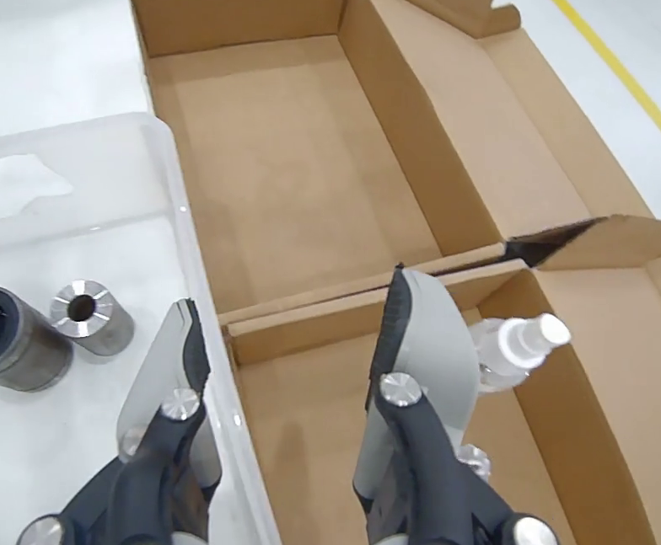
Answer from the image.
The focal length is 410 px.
Query: Where in the image can you see a silver sleeve?
Result: (x=91, y=315)
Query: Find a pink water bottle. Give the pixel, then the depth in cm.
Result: Pink water bottle not found
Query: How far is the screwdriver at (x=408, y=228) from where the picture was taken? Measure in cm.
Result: Not found
Query: What's the camera's distance to the bottle? Measure in cm.
Result: Approx. 19.8 centimetres
Query: How much is the distance from the spot at pixel (x=237, y=328) to the spot at pixel (x=561, y=491)? Measure in cm.
Result: Approx. 26.1 centimetres
